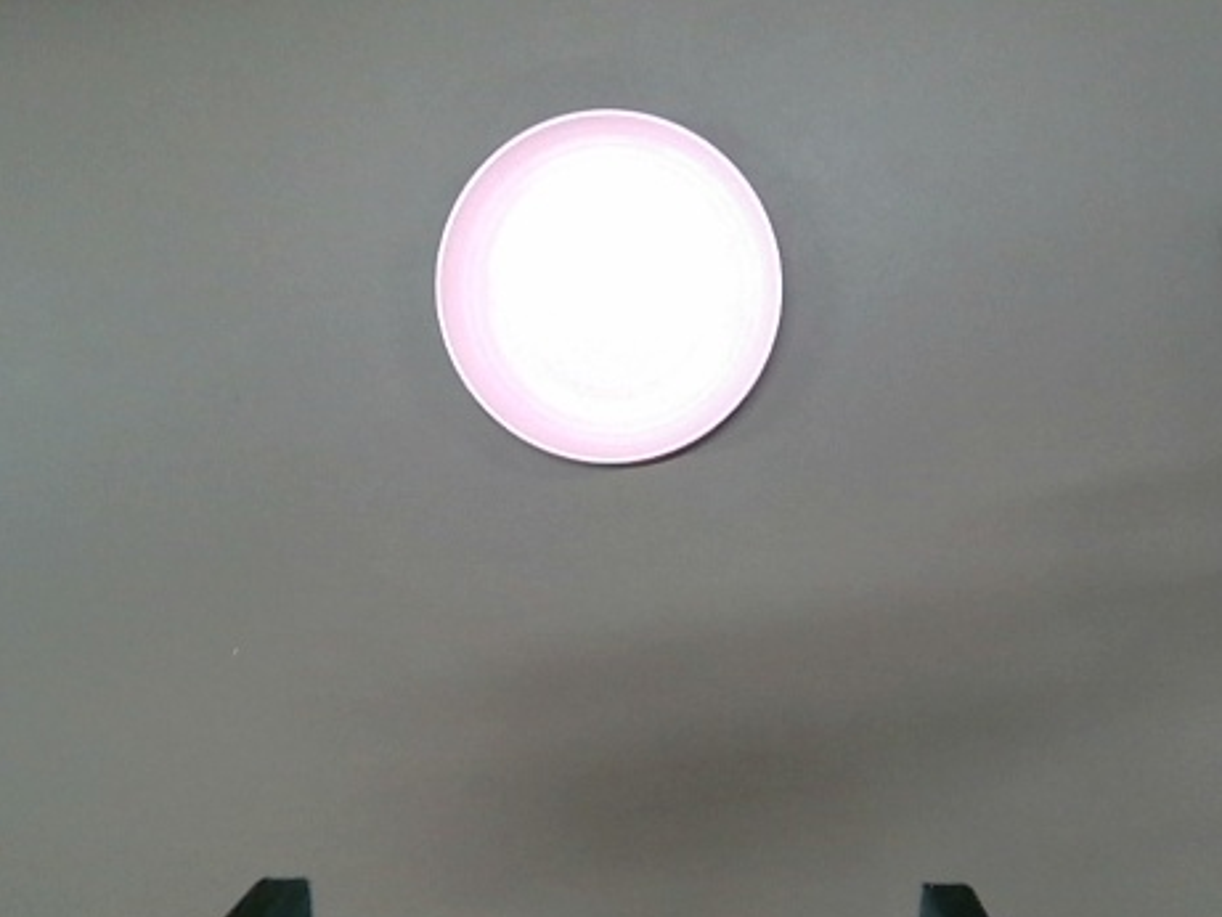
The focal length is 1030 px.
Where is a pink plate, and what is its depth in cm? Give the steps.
Location: (608, 274)
Edges: (609, 112), (609, 462)
Apparent size = 462 - 112 = 350 px
Physical size: about 19.8 cm
Depth = focal length * physical size / apparent size = 1030 * 19.8 / 350 = 58.3 cm
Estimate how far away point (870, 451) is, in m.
0.616
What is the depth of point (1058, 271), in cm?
59.9
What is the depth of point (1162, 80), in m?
0.583
